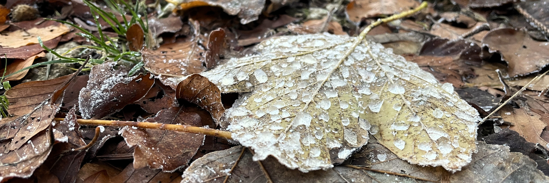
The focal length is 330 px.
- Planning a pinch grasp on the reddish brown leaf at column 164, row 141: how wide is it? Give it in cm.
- About 2.3 cm.
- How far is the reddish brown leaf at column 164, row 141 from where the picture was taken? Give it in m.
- Maybe 0.106 m.
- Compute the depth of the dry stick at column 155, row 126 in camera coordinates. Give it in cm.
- Roughly 10.5 cm from the viewpoint.
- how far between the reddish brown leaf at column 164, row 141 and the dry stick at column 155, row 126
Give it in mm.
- Close to 6 mm.
